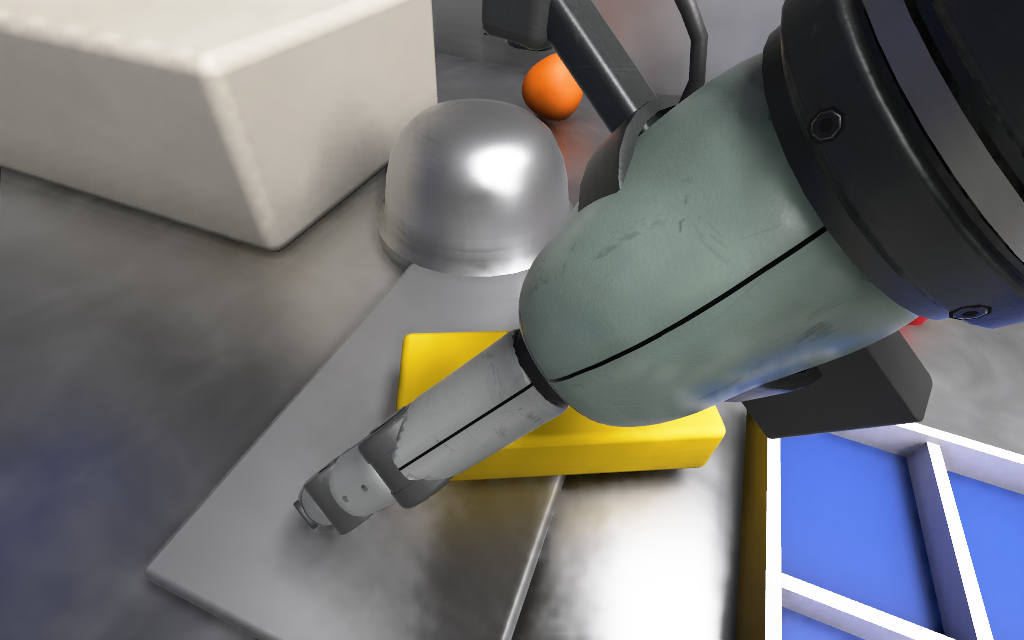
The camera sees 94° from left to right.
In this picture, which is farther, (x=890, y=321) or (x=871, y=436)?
(x=871, y=436)

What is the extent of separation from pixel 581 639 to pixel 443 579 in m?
0.054

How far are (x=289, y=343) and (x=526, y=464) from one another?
153mm

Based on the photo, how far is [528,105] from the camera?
0.477 meters

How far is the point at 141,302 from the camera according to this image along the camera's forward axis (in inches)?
11.02

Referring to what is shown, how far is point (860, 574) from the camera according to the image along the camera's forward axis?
184 mm

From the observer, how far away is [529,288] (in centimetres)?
9.3

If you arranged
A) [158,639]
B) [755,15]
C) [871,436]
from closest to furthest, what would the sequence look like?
[158,639]
[871,436]
[755,15]

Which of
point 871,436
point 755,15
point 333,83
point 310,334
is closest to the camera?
point 871,436

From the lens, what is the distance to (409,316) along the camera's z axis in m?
0.265

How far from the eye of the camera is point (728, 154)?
0.227ft

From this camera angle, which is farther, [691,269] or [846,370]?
[846,370]

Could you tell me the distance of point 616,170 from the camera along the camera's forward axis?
86mm

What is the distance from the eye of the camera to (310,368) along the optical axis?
0.252 meters

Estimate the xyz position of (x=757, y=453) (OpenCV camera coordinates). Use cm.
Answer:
(10.7, 5.8, 21.1)

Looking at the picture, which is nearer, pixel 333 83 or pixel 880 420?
pixel 880 420

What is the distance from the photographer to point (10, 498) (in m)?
0.198

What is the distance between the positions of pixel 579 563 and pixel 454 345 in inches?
4.00

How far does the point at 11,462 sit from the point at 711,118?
0.970 ft

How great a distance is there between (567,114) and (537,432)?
0.381 m

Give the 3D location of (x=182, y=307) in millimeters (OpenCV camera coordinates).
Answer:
(-190, -7, 279)

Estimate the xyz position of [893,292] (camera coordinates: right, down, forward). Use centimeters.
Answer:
(5.1, -0.4, 6.5)

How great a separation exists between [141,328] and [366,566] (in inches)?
7.71
